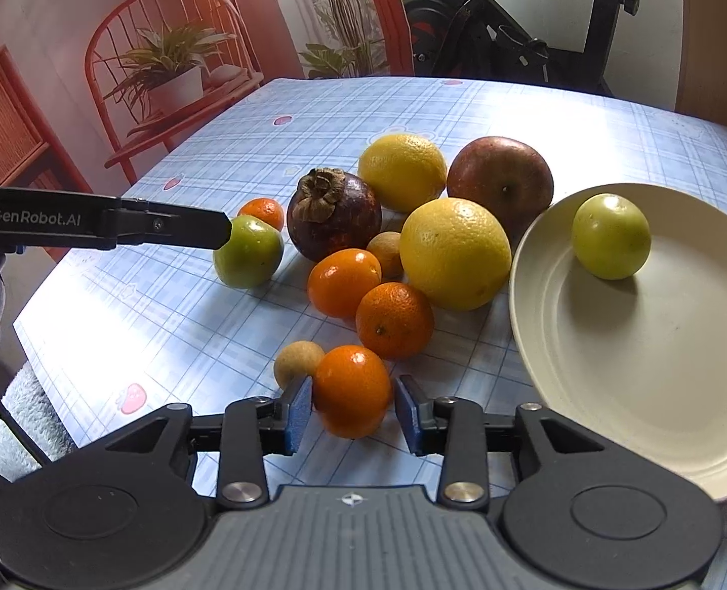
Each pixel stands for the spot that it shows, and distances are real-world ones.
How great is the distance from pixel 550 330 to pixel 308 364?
0.400 ft

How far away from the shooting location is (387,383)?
0.14 meters

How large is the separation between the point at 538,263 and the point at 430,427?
137 millimetres

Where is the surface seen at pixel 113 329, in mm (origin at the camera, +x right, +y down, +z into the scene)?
(-215, 30, 276)

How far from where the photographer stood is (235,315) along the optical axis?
0.25 m

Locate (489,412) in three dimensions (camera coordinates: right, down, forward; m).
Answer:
(0.060, 0.055, 0.166)

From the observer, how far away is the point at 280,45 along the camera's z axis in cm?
85.9

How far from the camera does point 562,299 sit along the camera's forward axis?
0.619 ft

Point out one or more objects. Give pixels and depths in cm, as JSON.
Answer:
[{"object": "small mandarin", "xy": [353, 392], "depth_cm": 13.0}, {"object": "apple", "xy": [500, 182], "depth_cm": 20.2}, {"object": "tan longan", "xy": [298, 363], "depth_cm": 14.3}, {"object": "mangosteen", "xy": [335, 215], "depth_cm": 21.7}, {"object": "cream plate", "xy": [659, 387], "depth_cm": 14.3}]

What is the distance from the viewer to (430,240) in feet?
0.59

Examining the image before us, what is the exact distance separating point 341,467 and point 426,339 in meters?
0.07

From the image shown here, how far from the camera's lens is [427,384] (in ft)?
0.61

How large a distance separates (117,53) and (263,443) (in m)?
0.98

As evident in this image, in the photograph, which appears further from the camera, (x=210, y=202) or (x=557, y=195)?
(x=210, y=202)

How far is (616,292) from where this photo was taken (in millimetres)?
183

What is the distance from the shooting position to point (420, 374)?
190 mm

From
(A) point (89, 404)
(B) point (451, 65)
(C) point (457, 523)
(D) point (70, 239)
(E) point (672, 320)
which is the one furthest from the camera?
(B) point (451, 65)

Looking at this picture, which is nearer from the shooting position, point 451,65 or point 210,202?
point 210,202
